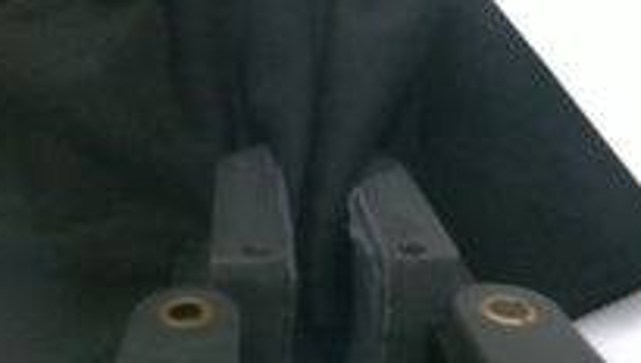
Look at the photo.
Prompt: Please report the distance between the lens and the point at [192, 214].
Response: 126 millimeters

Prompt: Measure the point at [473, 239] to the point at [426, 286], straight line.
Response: 41 millimeters

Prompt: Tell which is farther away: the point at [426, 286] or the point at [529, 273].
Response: The point at [529, 273]

